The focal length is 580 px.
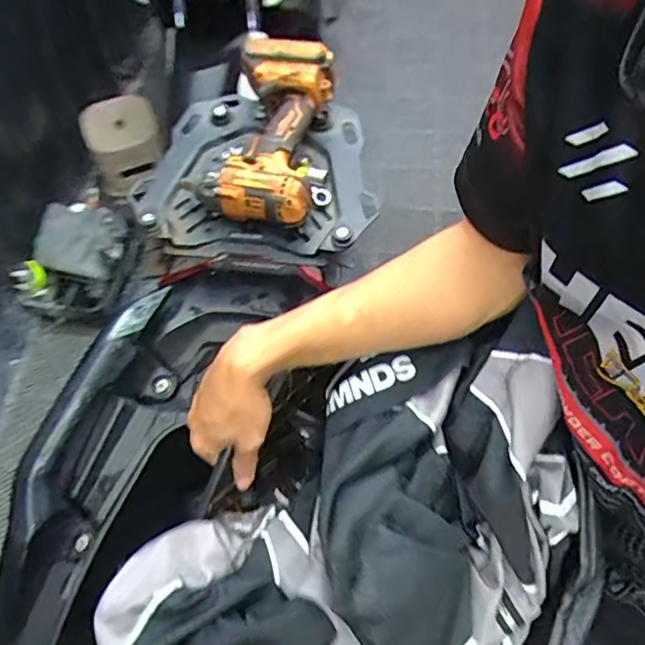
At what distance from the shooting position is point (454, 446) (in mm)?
472

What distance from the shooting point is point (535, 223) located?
36.2cm

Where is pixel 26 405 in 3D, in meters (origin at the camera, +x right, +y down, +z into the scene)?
(-0.787, 0.220, 1.541)

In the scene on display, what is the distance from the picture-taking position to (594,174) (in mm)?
300

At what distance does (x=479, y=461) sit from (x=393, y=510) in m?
0.08

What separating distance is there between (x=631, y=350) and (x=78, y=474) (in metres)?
0.56

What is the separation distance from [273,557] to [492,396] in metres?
0.24

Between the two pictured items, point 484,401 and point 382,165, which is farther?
point 382,165

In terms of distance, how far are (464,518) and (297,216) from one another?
34.1 cm

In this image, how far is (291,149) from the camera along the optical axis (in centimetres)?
65.5

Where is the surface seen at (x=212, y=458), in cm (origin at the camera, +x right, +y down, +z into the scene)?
(-9.8, 12.2, 51.9)

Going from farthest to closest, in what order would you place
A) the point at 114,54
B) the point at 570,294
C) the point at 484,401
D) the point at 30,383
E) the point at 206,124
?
1. the point at 114,54
2. the point at 30,383
3. the point at 206,124
4. the point at 484,401
5. the point at 570,294

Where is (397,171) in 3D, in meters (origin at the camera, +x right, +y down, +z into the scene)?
(0.249, -0.500, 1.921)

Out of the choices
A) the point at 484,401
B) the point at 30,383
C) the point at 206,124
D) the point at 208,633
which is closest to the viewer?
the point at 208,633

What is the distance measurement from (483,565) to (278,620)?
6.53 inches

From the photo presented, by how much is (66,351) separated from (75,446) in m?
1.15

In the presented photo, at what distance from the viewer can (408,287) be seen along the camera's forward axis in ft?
1.56

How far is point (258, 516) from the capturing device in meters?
0.55

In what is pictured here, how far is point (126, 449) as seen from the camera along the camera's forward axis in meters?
0.67

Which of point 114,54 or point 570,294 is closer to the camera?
point 570,294

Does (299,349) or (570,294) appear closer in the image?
(570,294)

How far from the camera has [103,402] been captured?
2.135 ft

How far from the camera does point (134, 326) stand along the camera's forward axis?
2.166ft
